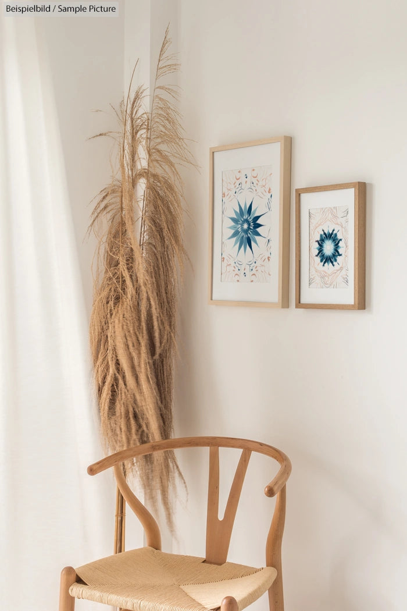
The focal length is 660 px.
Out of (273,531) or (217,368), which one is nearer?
(273,531)

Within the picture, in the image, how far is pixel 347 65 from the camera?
74.0 inches

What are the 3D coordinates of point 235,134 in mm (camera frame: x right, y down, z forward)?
(104, -560, 2178)

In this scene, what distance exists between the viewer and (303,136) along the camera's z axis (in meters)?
1.99

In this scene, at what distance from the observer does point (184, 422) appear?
234cm

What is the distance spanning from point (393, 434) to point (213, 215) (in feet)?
3.01

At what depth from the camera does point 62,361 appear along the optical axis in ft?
6.73

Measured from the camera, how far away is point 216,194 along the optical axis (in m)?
2.21

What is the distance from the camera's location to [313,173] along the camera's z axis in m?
1.96

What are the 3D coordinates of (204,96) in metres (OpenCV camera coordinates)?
(0.00, -0.71, 2.27)

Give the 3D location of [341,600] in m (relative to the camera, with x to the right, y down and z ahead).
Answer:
(0.39, 0.84, 1.90)

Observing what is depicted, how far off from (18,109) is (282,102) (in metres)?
0.79

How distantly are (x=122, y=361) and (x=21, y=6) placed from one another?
1.11 meters

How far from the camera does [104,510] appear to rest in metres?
2.16

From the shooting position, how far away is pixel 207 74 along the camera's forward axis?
89.1 inches

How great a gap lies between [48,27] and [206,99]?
55 centimetres

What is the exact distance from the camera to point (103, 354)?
210 centimetres

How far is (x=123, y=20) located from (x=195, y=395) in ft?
4.42

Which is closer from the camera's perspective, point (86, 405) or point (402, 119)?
point (402, 119)

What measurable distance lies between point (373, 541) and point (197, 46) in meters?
1.68

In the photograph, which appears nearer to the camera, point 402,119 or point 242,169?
point 402,119
